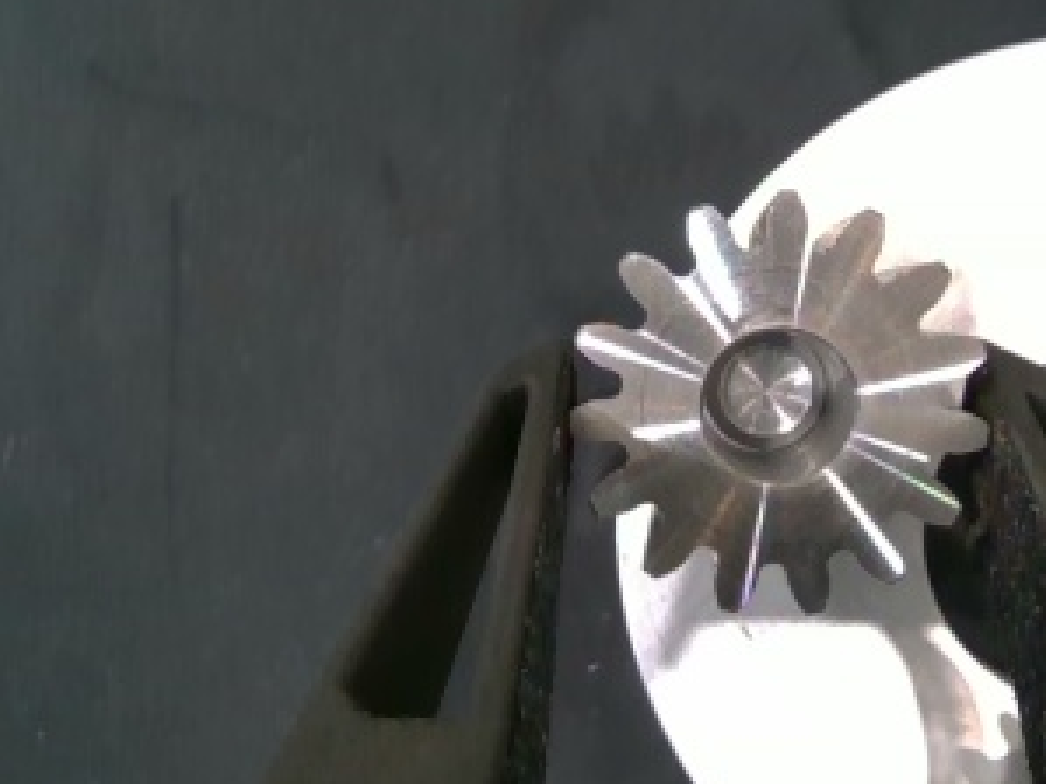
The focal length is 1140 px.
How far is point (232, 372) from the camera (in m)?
0.171
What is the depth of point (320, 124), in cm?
16.8
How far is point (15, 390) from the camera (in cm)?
17.2
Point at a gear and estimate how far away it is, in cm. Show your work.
Position in the image: (785, 418)
Endpoints: (774, 560), (789, 193)
Apparent size = √((789 - 774)² + (560 - 193)²) = 367 px
True size ≈ 3.7 cm
Depth = focal length × true size / apparent size = 1140 × 3.7 / 367 = 11.5 cm
